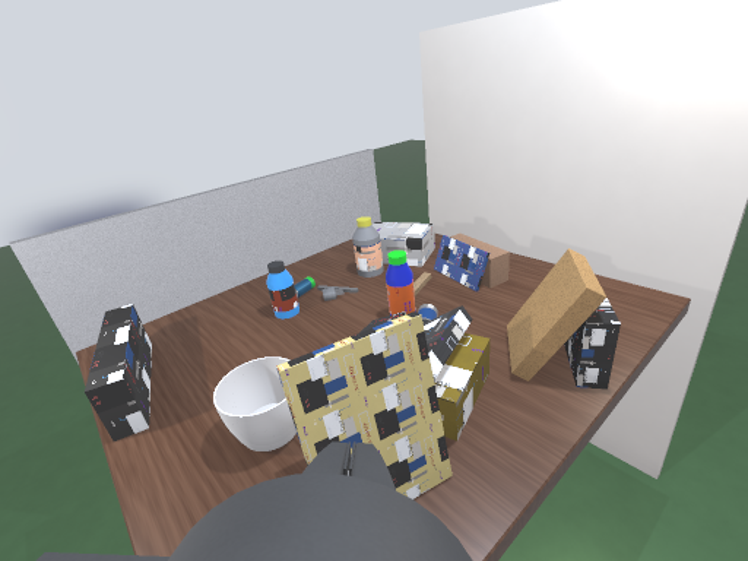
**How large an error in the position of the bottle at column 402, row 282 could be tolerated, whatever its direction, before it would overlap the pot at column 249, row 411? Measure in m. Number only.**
0.220

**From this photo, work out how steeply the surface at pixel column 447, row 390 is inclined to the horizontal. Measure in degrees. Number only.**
1

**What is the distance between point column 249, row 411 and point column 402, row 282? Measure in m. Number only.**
0.296

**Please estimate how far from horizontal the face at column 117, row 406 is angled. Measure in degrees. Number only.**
90

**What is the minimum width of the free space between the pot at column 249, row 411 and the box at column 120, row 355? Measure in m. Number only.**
0.121

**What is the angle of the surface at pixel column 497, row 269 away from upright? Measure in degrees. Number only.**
0

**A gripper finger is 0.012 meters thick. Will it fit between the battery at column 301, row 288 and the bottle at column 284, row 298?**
yes

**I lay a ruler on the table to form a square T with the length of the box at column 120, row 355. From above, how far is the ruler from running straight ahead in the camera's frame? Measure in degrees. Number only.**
63

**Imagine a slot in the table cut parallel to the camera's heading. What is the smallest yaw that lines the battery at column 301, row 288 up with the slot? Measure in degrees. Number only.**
38

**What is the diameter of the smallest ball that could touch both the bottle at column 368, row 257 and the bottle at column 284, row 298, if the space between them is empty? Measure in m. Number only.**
0.161

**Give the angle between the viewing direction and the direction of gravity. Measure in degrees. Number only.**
63

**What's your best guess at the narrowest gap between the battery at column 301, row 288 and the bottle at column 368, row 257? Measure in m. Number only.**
0.099

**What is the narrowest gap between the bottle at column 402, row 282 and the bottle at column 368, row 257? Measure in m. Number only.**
0.156

